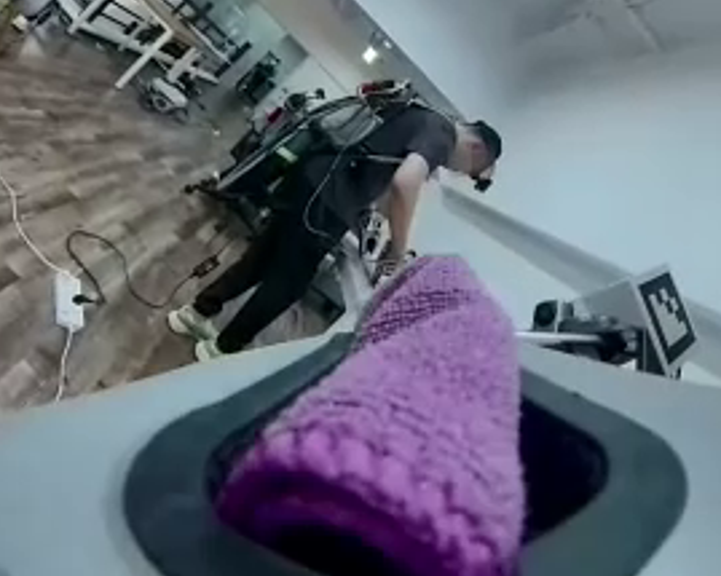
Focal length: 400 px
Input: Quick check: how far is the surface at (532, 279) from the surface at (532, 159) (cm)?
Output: approx. 103 centimeters
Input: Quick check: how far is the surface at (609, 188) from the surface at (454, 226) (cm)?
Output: approx. 148 centimeters
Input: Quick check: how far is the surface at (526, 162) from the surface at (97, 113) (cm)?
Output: approx. 302 centimeters
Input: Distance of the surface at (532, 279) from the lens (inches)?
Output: approx. 85 inches
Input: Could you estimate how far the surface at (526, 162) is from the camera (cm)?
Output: approx. 267 centimeters
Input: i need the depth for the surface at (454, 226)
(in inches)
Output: approx. 128 inches
